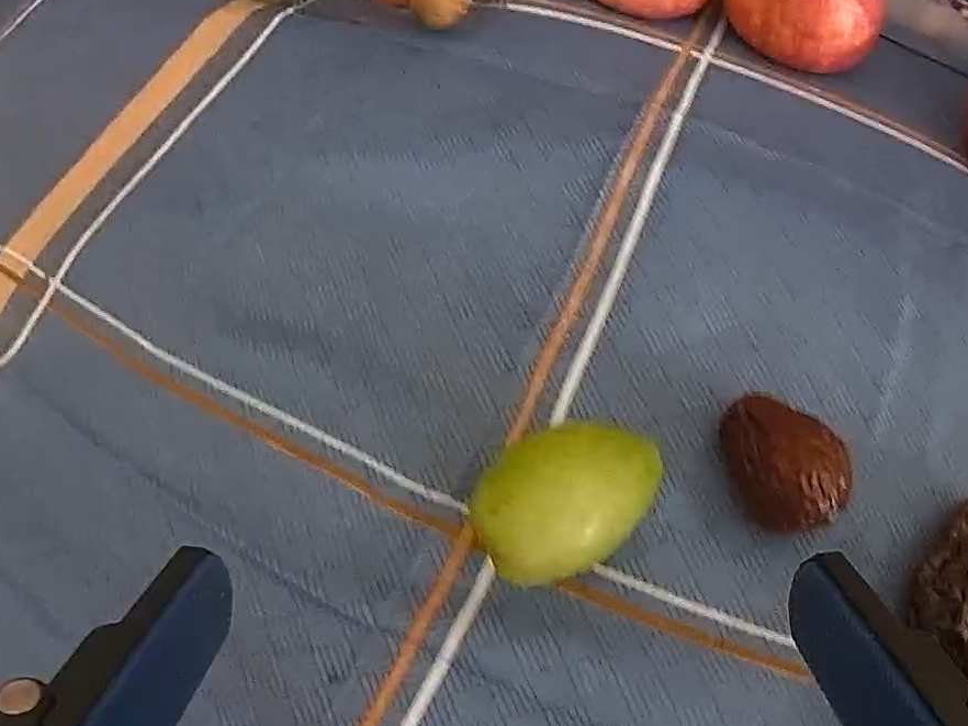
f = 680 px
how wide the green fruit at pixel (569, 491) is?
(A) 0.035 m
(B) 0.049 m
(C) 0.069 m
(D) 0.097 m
(A)
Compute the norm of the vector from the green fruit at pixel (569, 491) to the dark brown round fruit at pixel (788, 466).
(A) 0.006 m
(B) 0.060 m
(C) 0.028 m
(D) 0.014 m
(B)
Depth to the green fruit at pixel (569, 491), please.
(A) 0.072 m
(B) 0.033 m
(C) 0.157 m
(C)
